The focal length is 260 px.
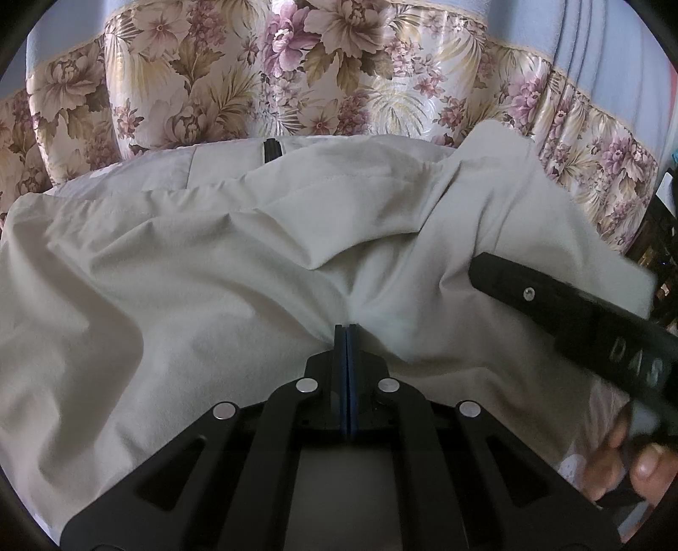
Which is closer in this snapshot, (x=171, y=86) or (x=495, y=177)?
(x=495, y=177)

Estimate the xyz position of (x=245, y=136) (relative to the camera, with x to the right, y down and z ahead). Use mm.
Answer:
(-173, -250, 418)

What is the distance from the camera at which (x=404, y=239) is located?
0.122m

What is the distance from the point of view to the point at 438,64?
0.943 feet

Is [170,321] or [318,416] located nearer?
[318,416]

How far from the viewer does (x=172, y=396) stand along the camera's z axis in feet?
0.243

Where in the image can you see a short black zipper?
(271, 151)

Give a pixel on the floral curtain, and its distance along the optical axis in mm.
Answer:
(297, 85), 310 mm

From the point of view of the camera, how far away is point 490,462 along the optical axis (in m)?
0.042

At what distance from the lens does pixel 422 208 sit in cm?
12.6

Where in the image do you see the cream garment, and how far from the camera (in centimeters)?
(212,297), 10.2 centimeters

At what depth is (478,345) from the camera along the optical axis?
105 mm

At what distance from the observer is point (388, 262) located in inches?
4.67

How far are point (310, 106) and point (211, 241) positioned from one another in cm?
33.6

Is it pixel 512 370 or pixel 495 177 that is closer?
pixel 512 370

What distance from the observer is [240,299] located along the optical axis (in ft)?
0.342

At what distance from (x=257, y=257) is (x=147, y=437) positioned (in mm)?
92

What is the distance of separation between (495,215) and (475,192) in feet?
0.058

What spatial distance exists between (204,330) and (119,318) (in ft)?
0.155

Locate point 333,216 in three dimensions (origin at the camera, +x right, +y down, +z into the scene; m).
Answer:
(-0.002, -0.023, 0.109)
